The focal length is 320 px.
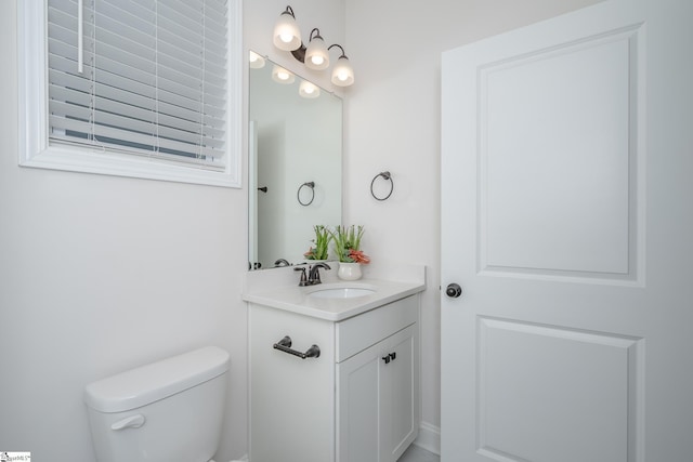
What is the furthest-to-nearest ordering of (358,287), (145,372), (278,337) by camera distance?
(358,287), (278,337), (145,372)

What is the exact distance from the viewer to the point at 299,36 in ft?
5.24

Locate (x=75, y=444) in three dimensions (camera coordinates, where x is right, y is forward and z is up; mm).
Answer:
(-862, 1015, -678)

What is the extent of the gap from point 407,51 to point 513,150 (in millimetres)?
970

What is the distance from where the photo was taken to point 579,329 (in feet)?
3.86

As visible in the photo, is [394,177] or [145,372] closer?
[145,372]

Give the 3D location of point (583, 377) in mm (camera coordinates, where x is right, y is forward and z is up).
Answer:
(869, 1172, -537)

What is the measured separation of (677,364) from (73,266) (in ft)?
6.42

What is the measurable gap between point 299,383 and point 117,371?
2.10 ft

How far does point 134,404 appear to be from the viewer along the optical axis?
926 mm

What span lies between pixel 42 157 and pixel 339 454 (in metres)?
1.40

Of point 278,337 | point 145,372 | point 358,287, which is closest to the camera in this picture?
point 145,372

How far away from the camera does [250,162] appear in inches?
60.7

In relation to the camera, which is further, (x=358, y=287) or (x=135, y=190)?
(x=358, y=287)

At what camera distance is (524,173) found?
4.15ft

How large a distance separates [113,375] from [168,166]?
76 centimetres

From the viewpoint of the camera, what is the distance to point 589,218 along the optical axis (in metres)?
1.16

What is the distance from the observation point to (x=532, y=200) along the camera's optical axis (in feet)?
4.11

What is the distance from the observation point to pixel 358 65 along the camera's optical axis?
206cm

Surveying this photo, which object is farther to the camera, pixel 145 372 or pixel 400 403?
pixel 400 403

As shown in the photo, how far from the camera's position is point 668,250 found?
3.41ft

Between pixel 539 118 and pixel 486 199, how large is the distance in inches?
14.1

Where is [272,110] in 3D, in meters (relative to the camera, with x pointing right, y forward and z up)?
(-0.39, 1.66, 0.62)
